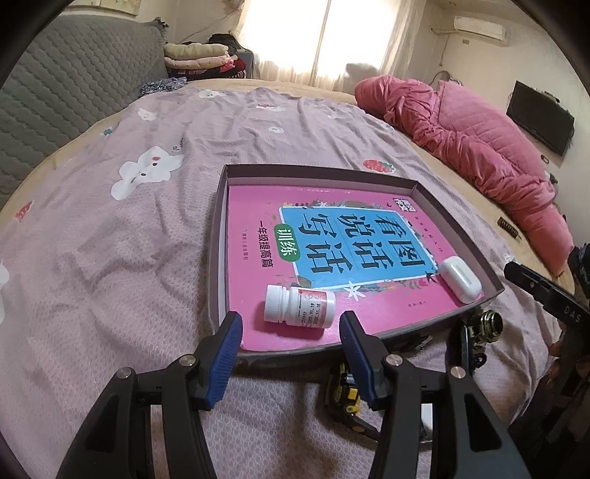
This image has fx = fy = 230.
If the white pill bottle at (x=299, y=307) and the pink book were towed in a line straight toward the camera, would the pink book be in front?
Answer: no
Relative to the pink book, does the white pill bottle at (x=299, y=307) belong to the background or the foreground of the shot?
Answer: the foreground
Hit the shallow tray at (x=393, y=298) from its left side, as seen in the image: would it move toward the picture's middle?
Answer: no
